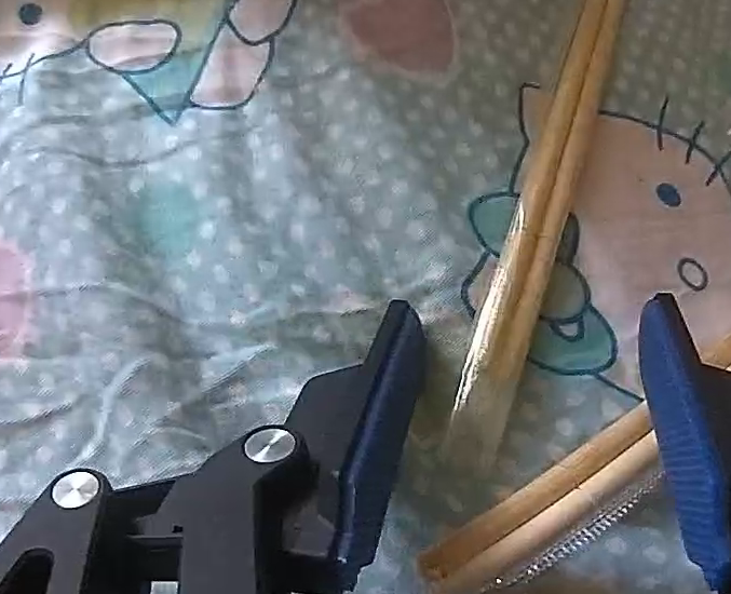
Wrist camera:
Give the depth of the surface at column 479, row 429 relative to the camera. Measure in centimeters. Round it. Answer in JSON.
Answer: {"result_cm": 12}
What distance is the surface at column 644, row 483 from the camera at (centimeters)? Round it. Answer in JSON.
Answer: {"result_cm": 11}
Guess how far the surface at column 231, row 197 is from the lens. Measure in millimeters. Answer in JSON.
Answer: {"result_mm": 134}
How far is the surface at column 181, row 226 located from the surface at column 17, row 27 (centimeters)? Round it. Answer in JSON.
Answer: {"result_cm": 8}
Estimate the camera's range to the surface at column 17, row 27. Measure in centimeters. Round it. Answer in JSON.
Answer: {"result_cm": 15}
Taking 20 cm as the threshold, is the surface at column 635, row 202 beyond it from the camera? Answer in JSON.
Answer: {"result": false}
